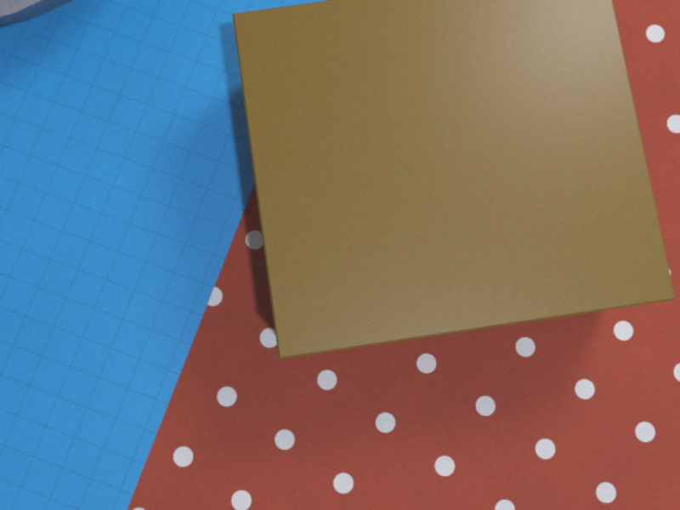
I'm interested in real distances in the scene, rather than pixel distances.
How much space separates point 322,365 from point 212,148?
0.401 ft

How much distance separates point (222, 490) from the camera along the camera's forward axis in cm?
31.1

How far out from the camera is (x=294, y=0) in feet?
1.117

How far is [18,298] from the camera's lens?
12.64 inches

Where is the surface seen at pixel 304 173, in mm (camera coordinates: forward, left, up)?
(260, 14, 32)

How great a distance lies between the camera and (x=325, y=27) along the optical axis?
0.267m

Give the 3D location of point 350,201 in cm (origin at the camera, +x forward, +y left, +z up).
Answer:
(25.8, -0.4, 2.1)

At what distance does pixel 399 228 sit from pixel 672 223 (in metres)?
0.160

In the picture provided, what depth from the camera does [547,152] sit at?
0.261 meters

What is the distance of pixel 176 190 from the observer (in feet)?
1.076

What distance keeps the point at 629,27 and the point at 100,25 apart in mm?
275

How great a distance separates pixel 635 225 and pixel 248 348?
182 millimetres

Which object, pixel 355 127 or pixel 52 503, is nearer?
pixel 355 127

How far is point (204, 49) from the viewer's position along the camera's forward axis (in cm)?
33.7

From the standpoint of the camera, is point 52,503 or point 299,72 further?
point 52,503

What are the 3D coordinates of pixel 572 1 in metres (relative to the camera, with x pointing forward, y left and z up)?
(0.269, -0.096, 0.105)

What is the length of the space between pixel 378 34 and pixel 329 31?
0.020 metres

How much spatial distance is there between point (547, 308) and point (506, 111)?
80mm

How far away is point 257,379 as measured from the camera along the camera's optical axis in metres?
0.317

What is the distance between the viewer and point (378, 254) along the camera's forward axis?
256 millimetres
